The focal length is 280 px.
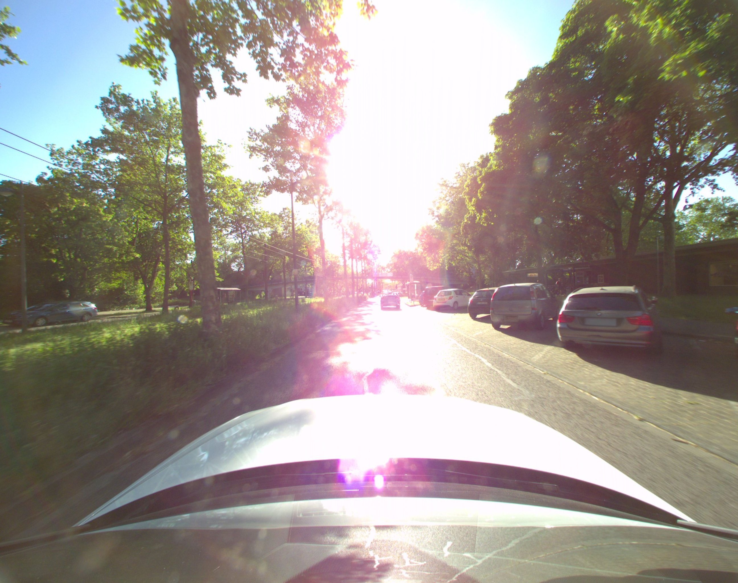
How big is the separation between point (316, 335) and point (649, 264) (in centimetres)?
3085

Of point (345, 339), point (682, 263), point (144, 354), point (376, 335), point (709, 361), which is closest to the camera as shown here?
point (144, 354)

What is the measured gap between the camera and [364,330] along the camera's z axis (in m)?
11.0

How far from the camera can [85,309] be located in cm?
2032

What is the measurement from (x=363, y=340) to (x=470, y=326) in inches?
196

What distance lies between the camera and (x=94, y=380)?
345cm

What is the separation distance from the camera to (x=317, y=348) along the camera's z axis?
24.8 ft

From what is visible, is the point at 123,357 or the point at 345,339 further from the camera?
the point at 345,339

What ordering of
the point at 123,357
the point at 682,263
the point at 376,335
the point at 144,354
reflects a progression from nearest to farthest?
1. the point at 123,357
2. the point at 144,354
3. the point at 376,335
4. the point at 682,263

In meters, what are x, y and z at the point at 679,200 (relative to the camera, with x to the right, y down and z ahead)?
(19.89, -5.77, 17.99)

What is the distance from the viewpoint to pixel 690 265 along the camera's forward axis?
72.3ft

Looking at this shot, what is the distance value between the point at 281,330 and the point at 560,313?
7.36 metres

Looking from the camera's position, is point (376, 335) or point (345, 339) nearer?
point (345, 339)

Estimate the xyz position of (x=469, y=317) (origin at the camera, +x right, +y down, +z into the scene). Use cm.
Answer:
(489, 142, 1415)

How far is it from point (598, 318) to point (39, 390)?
843 centimetres

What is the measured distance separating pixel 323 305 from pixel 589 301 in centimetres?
1268

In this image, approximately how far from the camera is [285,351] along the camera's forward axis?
7140 millimetres

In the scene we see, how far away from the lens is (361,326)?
1220cm

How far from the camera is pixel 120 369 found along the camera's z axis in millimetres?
3881

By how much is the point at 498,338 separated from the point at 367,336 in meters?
4.16

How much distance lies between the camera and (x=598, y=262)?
2782cm

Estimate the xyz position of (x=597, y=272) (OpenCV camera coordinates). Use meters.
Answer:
(24.48, -1.95, 30.29)

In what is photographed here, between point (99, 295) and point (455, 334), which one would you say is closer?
point (455, 334)
